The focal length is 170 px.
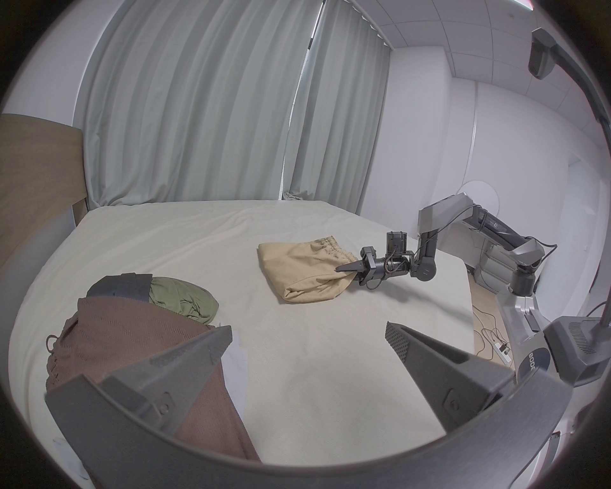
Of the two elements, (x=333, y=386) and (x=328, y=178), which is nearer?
(x=333, y=386)

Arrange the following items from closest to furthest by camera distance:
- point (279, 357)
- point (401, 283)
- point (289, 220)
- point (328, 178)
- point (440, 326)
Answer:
point (279, 357)
point (440, 326)
point (401, 283)
point (289, 220)
point (328, 178)

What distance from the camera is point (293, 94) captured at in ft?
3.420

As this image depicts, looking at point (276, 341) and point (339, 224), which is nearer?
point (276, 341)

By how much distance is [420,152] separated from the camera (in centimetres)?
169.7

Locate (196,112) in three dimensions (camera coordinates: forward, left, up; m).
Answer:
(0.737, 0.678, 0.825)

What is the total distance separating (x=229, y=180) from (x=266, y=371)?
4.010 feet

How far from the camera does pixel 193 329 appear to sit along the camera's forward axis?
7.70 inches

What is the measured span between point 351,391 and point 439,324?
0.319 metres

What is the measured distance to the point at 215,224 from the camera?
2.117ft

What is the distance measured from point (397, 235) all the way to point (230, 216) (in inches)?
28.94

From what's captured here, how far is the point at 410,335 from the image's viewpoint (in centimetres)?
7.1

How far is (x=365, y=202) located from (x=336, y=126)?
3.714 ft

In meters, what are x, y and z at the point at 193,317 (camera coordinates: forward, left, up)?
(0.233, 0.189, -0.123)

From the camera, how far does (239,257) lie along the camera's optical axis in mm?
464

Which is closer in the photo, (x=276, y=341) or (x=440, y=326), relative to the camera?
(x=276, y=341)

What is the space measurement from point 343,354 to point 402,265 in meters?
0.289

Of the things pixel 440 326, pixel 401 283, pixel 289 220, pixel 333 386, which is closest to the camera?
pixel 333 386

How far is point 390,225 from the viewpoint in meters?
2.146

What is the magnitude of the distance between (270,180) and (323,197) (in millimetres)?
733

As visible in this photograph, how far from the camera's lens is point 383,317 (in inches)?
13.72

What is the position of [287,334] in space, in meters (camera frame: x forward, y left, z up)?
(0.273, 0.033, -0.161)

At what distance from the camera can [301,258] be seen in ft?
1.459
